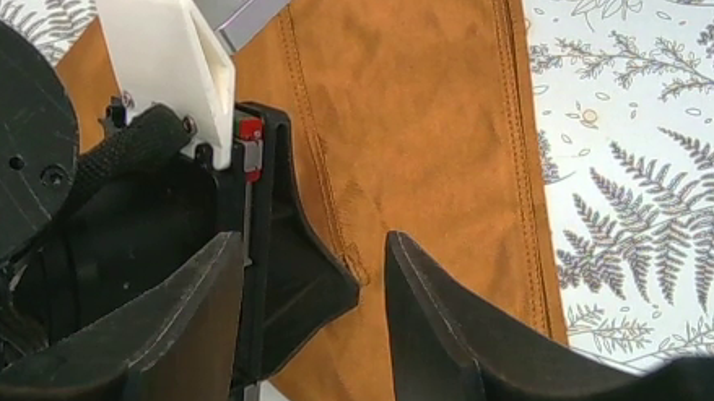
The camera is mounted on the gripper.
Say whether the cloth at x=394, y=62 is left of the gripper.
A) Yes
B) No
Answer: B
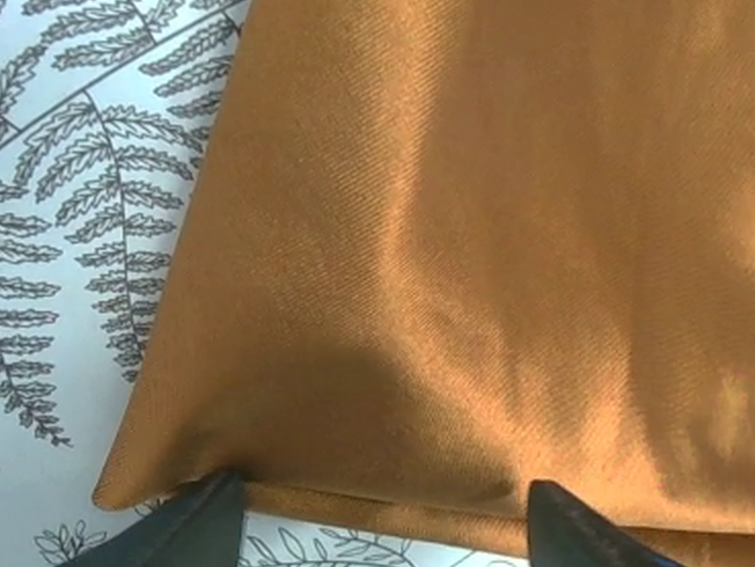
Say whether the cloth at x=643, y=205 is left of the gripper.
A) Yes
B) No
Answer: B
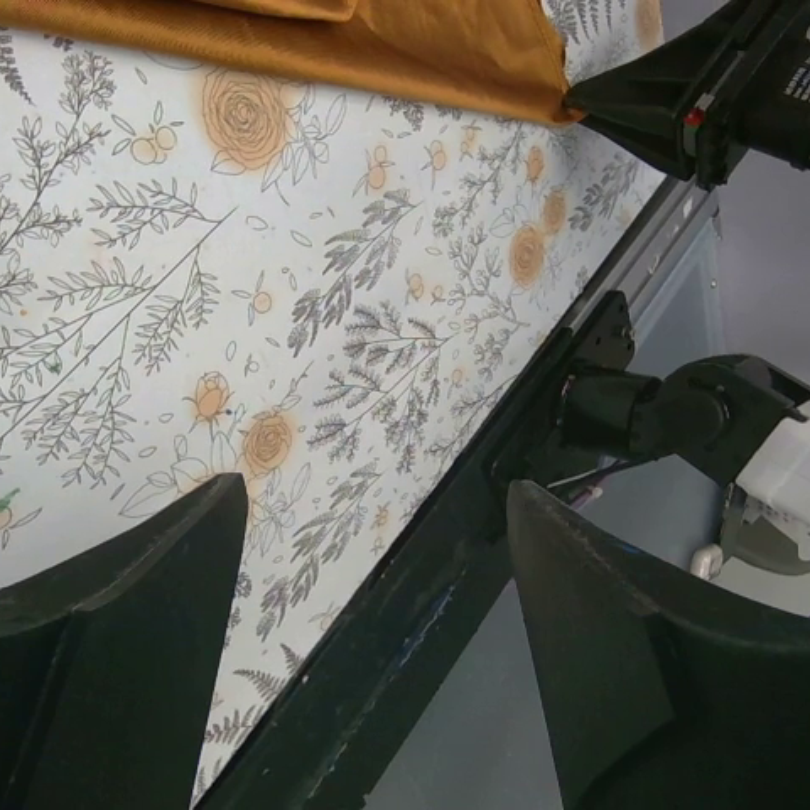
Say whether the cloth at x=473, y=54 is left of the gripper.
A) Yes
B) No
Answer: B
